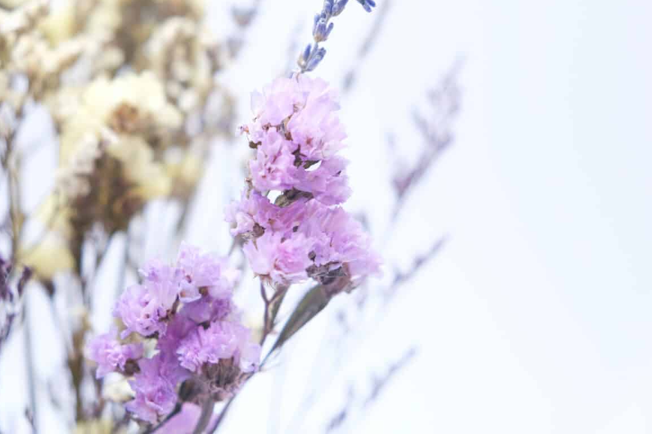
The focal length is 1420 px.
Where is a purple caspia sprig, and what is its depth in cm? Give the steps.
Location: (180, 338)
Edge pixels: (149, 422), (208, 255)
Size in pixels = sqrt((208 - 149)^2 + (422 - 255)^2) = 177 px
Real size ≈ 3.7 cm
Depth = focal length * real size / size in pixels = 1420 * 3.7 / 177 = 29.7 cm
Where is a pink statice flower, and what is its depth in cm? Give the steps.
Location: (300, 191)
Edge pixels: (284, 78), (313, 278)
Size in pixels = sqrt((313 - 284)^2 + (278 - 78)^2) = 202 px
Real size ≈ 4.1 cm
Depth = focal length * real size / size in pixels = 1420 * 4.1 / 202 = 28.8 cm
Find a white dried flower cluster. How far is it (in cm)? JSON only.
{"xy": [104, 61], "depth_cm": 42.8}
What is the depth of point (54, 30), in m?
0.430
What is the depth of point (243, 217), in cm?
28.7
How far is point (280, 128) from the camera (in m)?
0.287
